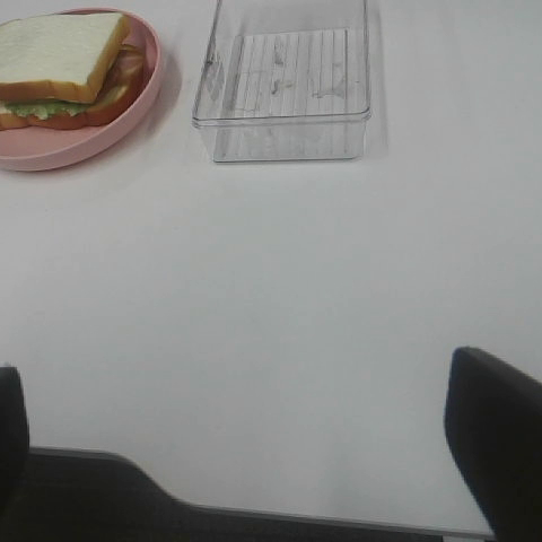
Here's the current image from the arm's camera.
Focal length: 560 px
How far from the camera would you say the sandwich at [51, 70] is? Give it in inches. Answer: 19.1
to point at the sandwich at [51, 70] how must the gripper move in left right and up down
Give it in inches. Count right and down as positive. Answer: -5.5, -1.7
